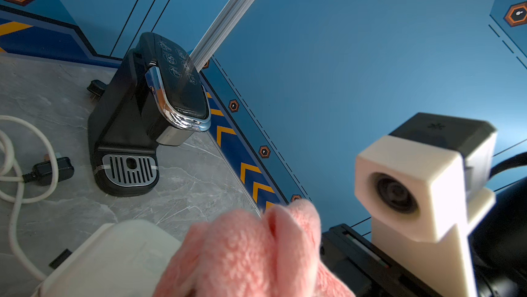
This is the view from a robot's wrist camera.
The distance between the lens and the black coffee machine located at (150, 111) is 333 mm.
